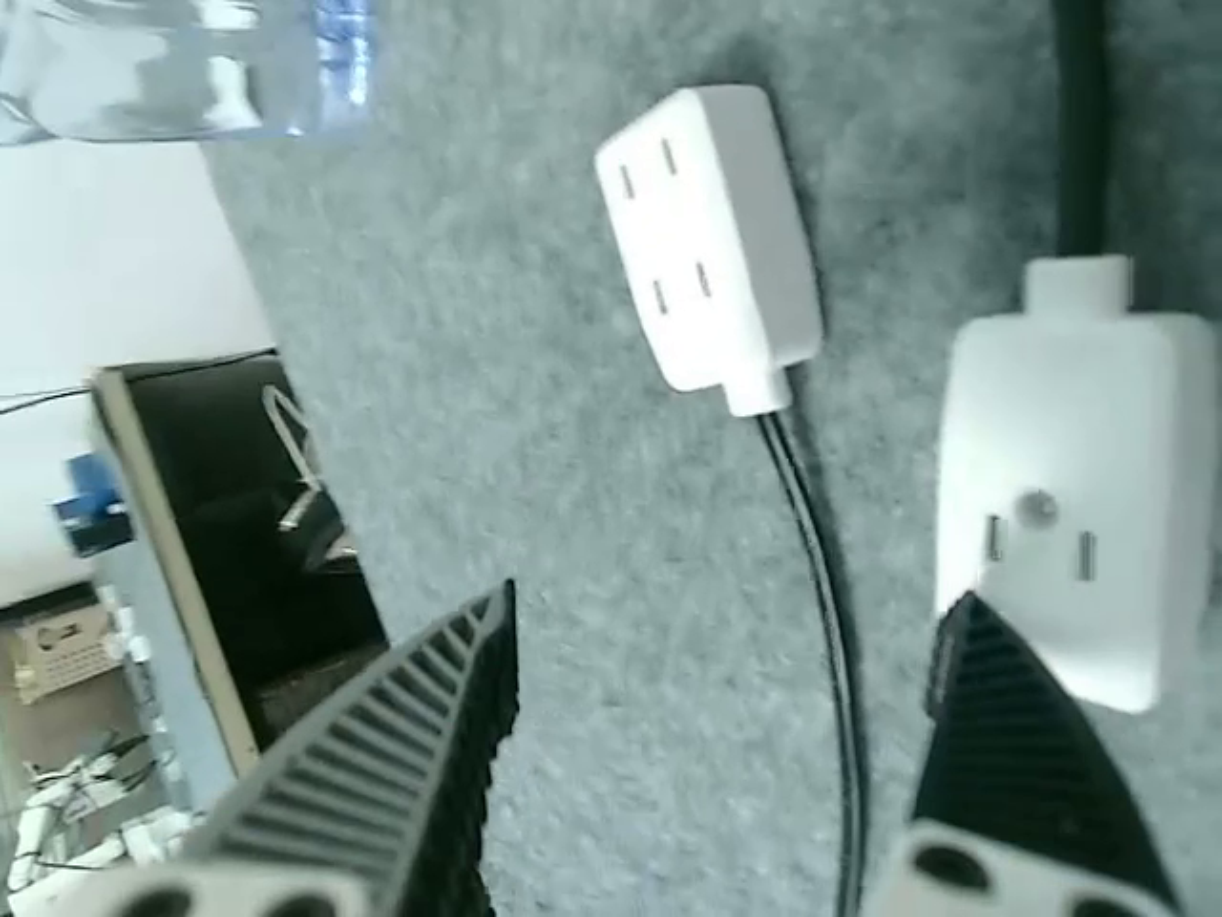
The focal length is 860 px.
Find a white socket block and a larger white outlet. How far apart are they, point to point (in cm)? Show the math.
White socket block: pixel (707, 237), depth ≈ 15.0 cm
Larger white outlet: pixel (1070, 497), depth ≈ 11.9 cm
Gap in the image plane ≈ 6.4 cm
Depth gap = 15.0 − 11.9 = 3.1 cm
Total distance = √(gap in the image plane² + depth gap²) = √(6.4² + 3.1²) = 7.1 cm
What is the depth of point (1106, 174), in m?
0.113
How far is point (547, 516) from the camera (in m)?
0.253
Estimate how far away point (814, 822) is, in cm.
20.2
